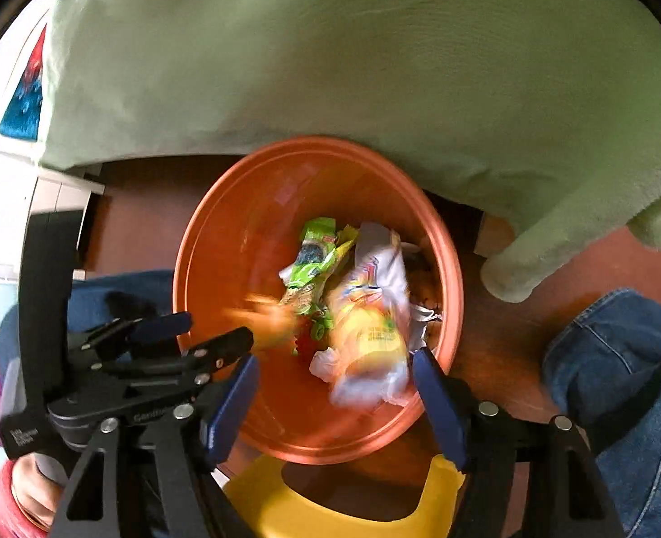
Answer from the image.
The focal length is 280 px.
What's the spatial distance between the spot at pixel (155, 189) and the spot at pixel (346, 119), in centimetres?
Straight line: 96.9 cm.

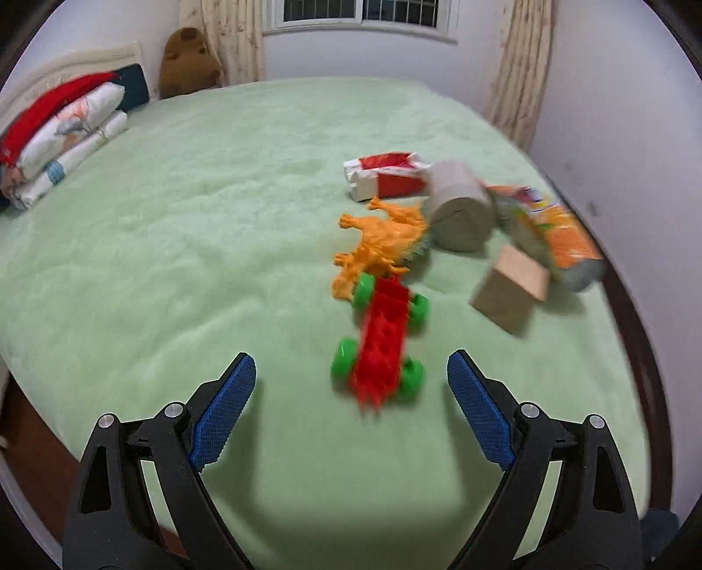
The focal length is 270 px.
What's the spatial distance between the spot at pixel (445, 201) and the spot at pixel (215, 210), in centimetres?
Straight line: 19.8 cm.

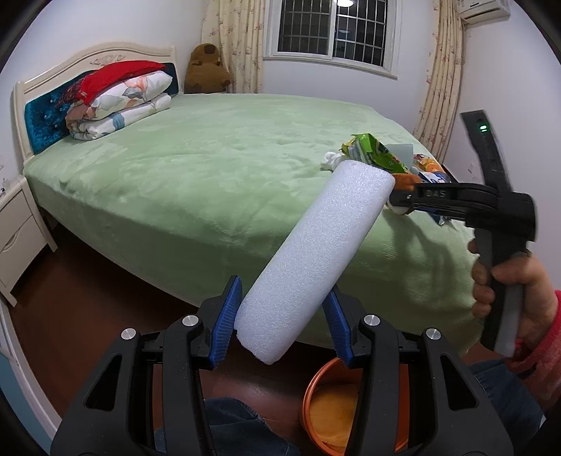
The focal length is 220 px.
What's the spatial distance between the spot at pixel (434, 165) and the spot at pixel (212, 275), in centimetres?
Straight line: 44.3 cm.

